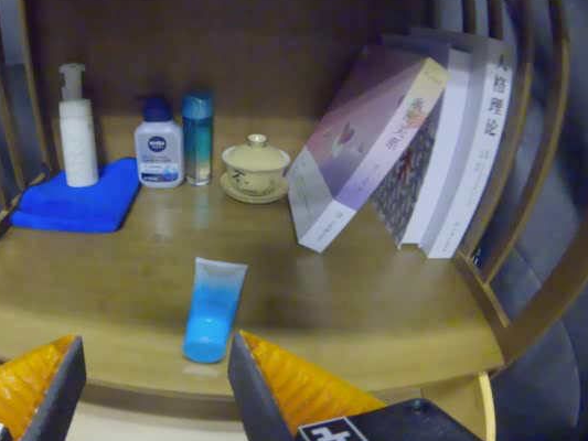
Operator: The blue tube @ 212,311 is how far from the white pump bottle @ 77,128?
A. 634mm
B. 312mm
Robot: B
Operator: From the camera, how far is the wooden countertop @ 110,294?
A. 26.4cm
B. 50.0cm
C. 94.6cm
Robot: A
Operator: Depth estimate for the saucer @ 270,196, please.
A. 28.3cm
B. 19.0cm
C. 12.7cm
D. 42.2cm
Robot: D
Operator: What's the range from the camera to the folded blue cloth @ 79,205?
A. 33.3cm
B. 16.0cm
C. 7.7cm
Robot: A
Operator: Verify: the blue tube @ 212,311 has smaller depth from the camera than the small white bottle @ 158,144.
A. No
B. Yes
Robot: B
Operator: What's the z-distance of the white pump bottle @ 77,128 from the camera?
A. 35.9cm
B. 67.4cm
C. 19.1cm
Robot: A
